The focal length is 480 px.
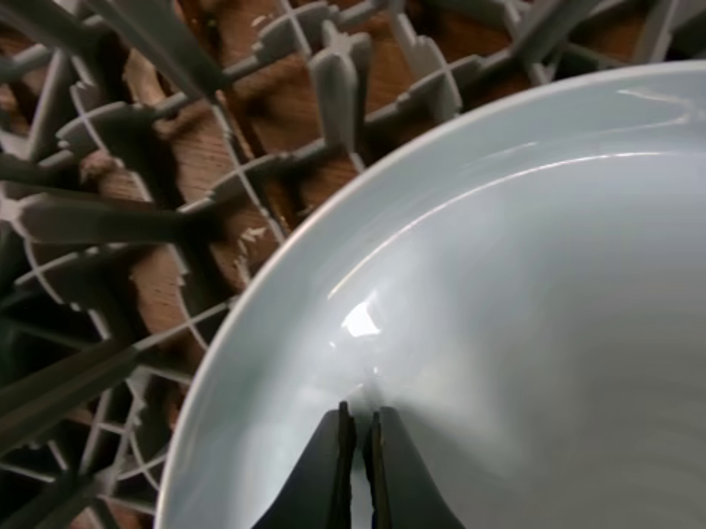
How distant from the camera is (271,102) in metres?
0.18

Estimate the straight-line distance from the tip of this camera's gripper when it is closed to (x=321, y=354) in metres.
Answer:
0.02

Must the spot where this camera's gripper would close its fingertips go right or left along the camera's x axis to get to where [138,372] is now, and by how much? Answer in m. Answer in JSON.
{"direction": "left", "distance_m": 0.081}

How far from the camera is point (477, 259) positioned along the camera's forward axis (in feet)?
0.30

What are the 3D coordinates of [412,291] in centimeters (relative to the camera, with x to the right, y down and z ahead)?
(1.2, 0.5, 9.4)

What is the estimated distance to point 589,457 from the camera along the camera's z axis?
9.6 cm

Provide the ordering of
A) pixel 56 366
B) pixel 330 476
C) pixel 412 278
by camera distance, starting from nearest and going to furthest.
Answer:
pixel 330 476
pixel 412 278
pixel 56 366

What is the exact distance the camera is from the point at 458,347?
95 mm

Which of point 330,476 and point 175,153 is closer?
point 330,476

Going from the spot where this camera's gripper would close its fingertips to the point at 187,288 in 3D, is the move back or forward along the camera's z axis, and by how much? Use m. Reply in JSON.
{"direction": "forward", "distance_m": 0.071}

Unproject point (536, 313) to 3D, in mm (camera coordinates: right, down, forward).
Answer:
(36, 10, 93)

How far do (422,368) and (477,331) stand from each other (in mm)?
13

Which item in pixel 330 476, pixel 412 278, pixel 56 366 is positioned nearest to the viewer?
pixel 330 476

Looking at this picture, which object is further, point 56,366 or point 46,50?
point 46,50

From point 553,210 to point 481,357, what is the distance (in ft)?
0.10

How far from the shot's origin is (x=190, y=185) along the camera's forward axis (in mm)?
185

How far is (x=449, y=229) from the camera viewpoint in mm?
92

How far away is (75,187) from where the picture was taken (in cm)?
18.3

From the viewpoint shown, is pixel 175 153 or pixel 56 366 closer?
pixel 56 366

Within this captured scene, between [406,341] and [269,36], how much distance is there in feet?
0.38

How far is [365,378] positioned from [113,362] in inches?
4.31

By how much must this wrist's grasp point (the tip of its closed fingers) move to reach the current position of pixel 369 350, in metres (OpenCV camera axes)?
(0.002, -0.017, 0.001)

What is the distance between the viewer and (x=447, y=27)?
0.18m

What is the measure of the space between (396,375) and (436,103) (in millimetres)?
110

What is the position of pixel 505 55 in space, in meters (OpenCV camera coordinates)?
(0.055, -0.076, 0.170)

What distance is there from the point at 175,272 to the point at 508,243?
136mm

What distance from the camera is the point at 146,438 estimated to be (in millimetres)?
169
